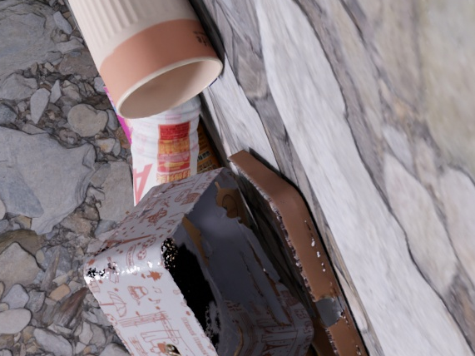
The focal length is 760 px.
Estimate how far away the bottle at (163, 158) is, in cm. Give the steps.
Opposite edges: (197, 97), (135, 205)
Real span ≈ 12.4 cm
Span in the image = √((197 - 135)² + (205 - 97)²) = 125 px
Distance from the camera = focal length × real span / span in the image = 760 × 12.4 / 125 = 75.4 cm
